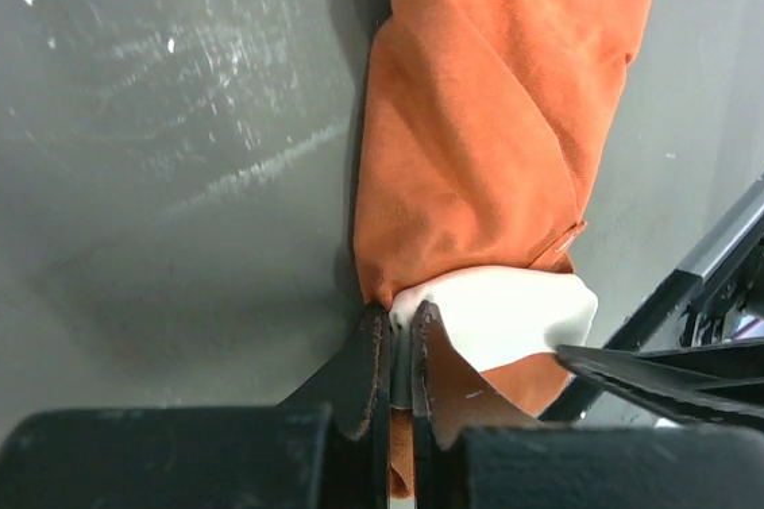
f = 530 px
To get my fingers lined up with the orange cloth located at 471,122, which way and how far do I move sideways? Something like 1.6 cm right.
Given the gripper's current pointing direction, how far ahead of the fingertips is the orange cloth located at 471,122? The orange cloth located at 471,122 is 2.1 cm ahead.
